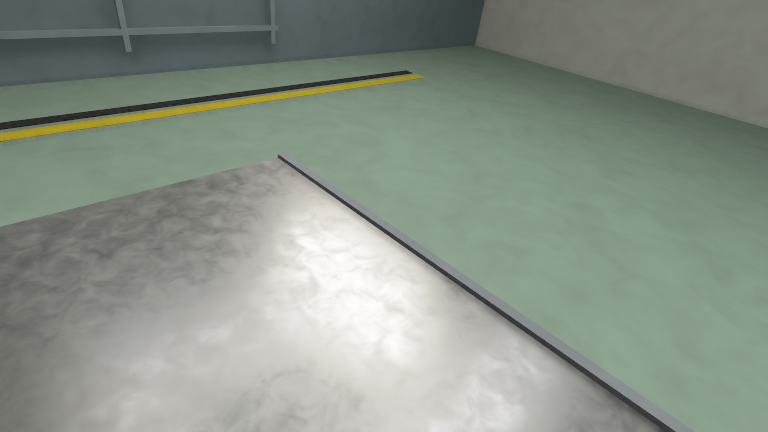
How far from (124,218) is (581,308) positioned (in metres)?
2.28

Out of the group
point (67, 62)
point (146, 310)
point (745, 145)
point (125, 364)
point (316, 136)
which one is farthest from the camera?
point (745, 145)

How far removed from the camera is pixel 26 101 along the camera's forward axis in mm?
3916

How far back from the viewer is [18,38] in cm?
395.2

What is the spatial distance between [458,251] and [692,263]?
5.498 ft

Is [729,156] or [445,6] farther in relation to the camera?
[445,6]

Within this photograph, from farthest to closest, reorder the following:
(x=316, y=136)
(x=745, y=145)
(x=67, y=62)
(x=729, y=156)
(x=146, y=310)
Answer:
(x=745, y=145), (x=729, y=156), (x=67, y=62), (x=316, y=136), (x=146, y=310)

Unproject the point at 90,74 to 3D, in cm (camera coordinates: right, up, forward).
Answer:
(-322.7, 155.6, 460.3)

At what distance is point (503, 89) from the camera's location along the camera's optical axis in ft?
20.55

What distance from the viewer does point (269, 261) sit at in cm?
106.3

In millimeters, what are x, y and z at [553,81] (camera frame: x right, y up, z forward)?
(2866, 2275, 7080)

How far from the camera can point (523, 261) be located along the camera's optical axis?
8.873ft

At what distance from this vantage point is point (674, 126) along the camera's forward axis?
5.66 meters

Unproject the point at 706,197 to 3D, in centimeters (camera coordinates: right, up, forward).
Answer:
(297.0, 17.0, 385.6)

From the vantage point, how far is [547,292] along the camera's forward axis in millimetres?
2474

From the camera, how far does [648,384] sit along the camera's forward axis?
199.5 centimetres

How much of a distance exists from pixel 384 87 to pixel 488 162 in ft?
7.55

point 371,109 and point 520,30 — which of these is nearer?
point 371,109

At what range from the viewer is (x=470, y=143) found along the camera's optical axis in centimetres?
430.5

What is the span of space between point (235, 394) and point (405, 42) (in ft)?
25.48

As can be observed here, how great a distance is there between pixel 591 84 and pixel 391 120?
14.863 feet

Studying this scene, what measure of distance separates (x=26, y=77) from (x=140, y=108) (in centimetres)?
132.9
